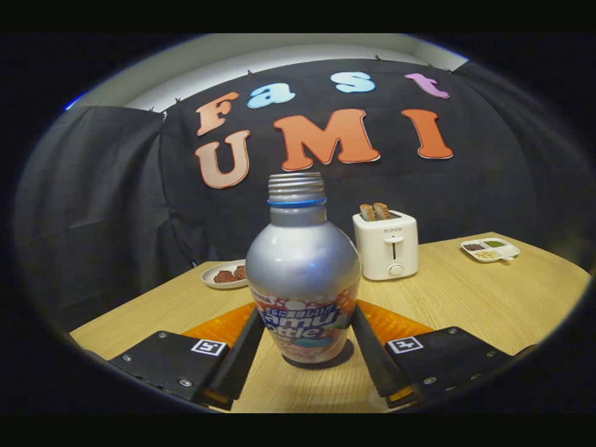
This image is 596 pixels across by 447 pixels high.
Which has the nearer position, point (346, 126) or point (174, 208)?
point (346, 126)

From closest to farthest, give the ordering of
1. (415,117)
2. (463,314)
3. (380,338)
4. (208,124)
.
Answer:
1. (380,338)
2. (463,314)
3. (415,117)
4. (208,124)

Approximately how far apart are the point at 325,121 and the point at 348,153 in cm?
18.9

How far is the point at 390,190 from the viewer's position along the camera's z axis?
0.728 meters

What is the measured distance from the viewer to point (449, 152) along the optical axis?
23.66 inches

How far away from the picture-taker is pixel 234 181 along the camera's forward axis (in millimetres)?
946

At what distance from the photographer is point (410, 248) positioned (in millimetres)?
401

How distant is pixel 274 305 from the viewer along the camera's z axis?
98mm

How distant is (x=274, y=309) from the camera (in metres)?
0.099

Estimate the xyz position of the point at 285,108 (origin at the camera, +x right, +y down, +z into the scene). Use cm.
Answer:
(-5.6, -59.4, 77.5)

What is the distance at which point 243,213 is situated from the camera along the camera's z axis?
3.189 ft

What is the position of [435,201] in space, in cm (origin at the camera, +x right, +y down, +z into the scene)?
(54.6, -10.7, 67.4)

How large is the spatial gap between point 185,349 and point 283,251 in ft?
0.244

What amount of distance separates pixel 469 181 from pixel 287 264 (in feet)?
2.965

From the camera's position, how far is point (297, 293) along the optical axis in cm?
9.1

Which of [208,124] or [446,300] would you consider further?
[208,124]

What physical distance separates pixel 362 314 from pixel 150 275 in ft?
4.182

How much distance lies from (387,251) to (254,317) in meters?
0.377

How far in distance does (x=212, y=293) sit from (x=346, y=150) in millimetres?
751

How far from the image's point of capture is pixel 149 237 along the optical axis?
968mm

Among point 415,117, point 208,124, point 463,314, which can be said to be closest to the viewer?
point 463,314

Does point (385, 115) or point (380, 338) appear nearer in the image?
point (380, 338)

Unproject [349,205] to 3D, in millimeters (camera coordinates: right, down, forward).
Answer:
(208, -83, 798)
